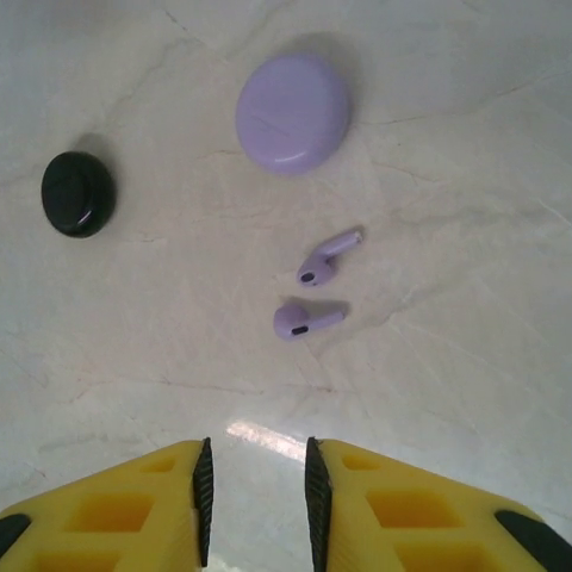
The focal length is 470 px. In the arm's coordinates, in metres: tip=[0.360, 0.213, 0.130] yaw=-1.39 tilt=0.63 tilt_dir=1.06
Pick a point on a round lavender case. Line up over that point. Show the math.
Round lavender case: at (292, 116)
Spot straight below the gripper: (396, 350)
Gap right in the image ~ -0.036 m
Gap up in the image ~ 0.096 m
Image right, in the arm's axes = (cos(yaw), sin(yaw)) = (cos(-1.39), sin(-1.39)) = (0.180, -0.984)
Image up, in the arm's axes = (-sin(yaw), cos(yaw)) = (0.984, 0.180)
Move = gap right * image right + gap up * image up = -0.036 * (0.180, -0.984) + 0.096 * (0.984, 0.180) = (0.088, 0.053) m
Goal = tip + move = (0.360, 0.213) + (0.088, 0.053) = (0.448, 0.266) m
Distance to move = sqrt(0.088**2 + 0.053**2) = 0.103 m
Already lined up (within 0.02 m)? 0.103 >= 0.02, so no
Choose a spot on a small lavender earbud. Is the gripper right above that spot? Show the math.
Small lavender earbud: at (316, 271)
Spot straight below the gripper: (396, 350)
Gap right in the image ~ -0.029 m
Gap up in the image ~ 0.034 m
Image right, in the arm's axes = (cos(yaw), sin(yaw)) = (cos(-1.39), sin(-1.39)) = (0.180, -0.984)
Image up, in the arm's axes = (-sin(yaw), cos(yaw)) = (0.984, 0.180)
Move = gap right * image right + gap up * image up = -0.029 * (0.180, -0.984) + 0.034 * (0.984, 0.180) = (0.028, 0.035) m
Goal = tip + move = (0.360, 0.213) + (0.028, 0.035) = (0.388, 0.248) m
Distance to move = sqrt(0.028**2 + 0.035**2) = 0.045 m
Lined up (within 0.02 m)? 0.045 >= 0.02, so no
